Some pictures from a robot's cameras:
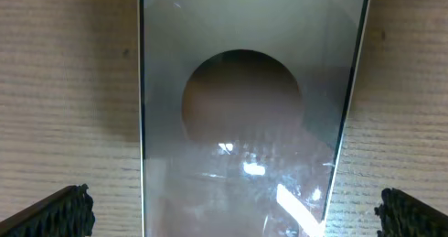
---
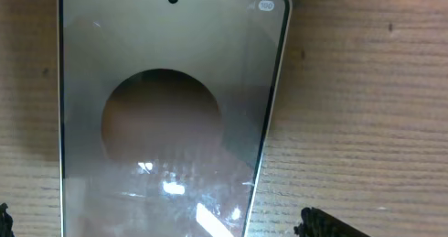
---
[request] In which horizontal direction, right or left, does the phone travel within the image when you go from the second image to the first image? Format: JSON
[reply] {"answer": "right"}
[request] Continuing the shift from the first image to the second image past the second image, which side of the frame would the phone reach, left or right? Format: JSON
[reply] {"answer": "left"}
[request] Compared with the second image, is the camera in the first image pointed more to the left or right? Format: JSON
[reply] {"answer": "left"}
